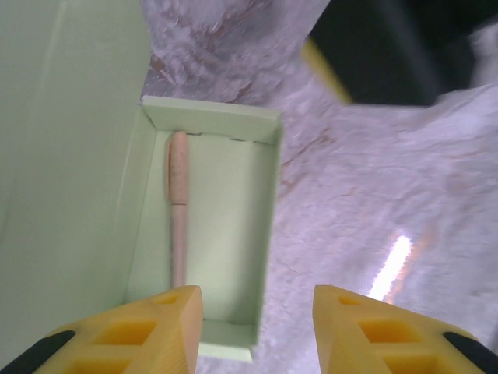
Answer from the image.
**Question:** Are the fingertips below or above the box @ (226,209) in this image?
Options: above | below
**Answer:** below

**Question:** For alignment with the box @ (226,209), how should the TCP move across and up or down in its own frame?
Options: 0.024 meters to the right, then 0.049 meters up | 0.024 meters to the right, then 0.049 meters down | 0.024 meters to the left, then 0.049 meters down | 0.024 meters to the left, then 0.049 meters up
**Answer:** 0.024 meters to the left, then 0.049 meters down

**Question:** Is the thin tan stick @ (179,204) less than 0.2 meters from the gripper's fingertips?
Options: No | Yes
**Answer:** Yes

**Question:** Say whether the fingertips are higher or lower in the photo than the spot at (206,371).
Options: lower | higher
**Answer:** higher

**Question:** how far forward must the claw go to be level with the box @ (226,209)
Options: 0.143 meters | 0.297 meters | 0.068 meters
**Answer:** 0.143 meters

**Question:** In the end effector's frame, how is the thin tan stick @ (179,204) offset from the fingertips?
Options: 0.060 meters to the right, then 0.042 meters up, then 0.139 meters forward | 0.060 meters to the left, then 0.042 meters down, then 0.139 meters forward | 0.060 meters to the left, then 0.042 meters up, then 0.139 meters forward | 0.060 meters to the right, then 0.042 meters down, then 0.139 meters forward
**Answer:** 0.060 meters to the left, then 0.042 meters down, then 0.139 meters forward

